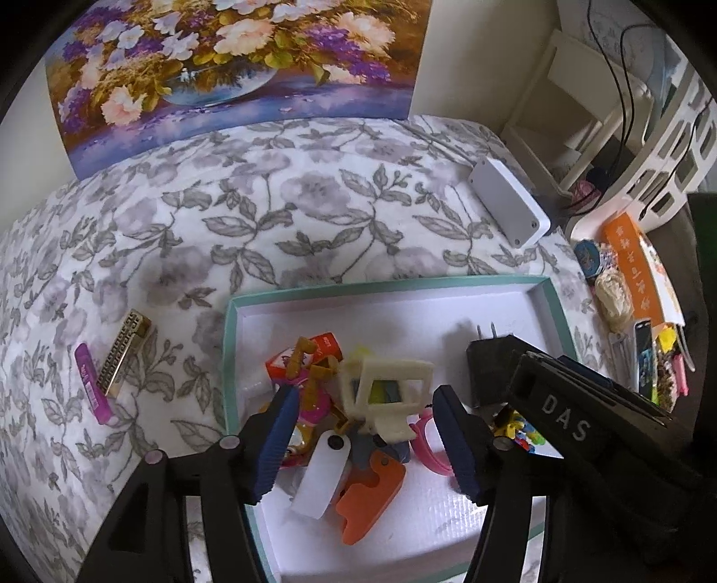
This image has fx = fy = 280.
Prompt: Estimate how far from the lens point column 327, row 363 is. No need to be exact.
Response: 17 cm

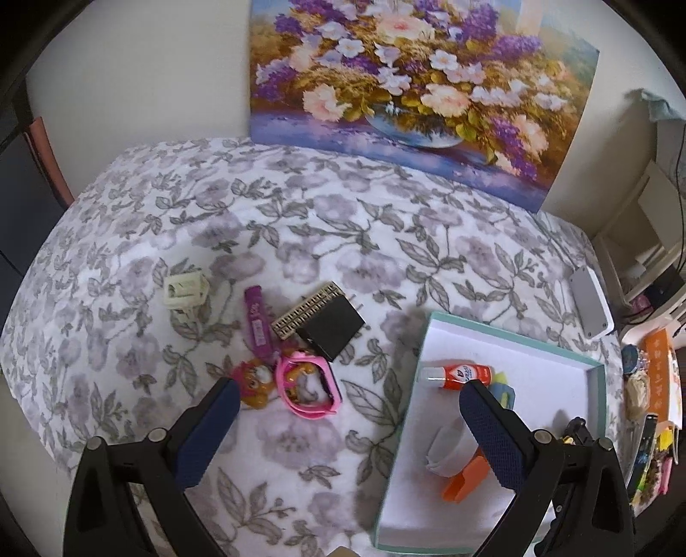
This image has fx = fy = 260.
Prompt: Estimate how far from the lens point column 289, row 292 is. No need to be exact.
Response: 29 cm

